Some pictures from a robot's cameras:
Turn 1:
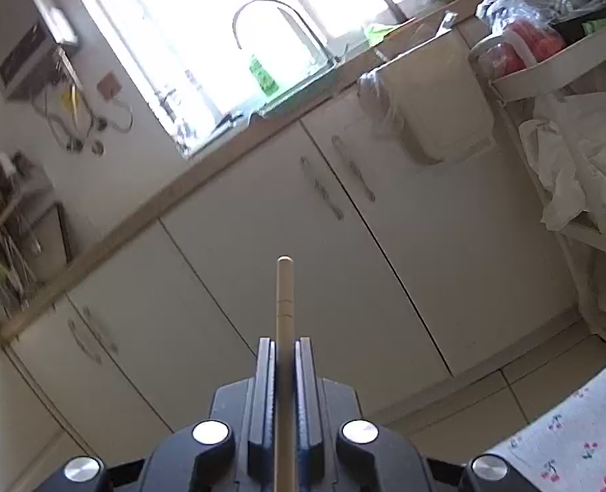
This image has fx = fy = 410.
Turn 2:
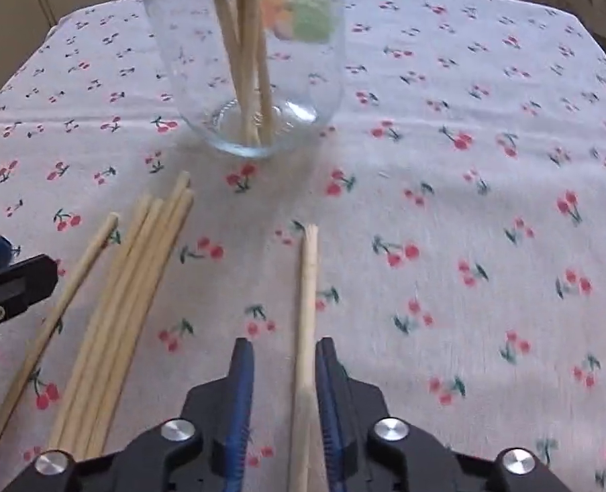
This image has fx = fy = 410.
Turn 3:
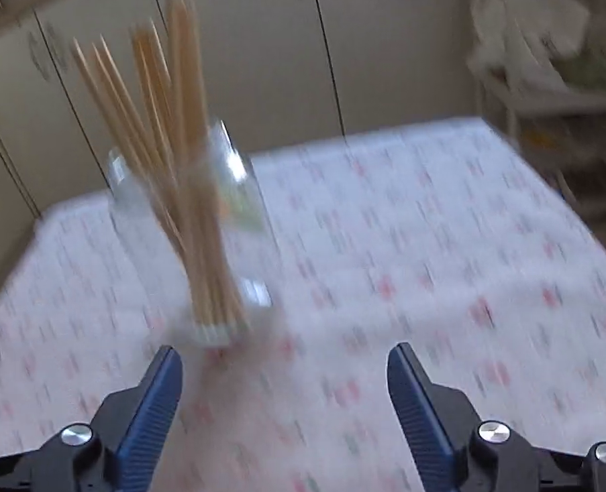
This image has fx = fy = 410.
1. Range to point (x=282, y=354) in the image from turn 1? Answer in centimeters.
11.7 centimetres or so.
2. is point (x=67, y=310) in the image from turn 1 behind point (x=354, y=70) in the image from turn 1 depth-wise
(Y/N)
Y
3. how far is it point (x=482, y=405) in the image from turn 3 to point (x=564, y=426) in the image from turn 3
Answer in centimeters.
About 4.4 centimetres apart.
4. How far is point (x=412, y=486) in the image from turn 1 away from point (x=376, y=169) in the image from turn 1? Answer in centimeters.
Looks like 75.3 centimetres.
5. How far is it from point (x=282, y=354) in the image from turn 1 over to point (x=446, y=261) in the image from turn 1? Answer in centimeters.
75.9 centimetres
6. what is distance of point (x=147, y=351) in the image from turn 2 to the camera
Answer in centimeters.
Point (x=147, y=351) in the image from turn 2 sits about 14.4 centimetres away.
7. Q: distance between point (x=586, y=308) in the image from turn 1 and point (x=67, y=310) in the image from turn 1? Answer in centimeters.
Close to 124.3 centimetres.
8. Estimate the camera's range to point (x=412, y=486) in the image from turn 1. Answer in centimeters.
Around 6.2 centimetres.
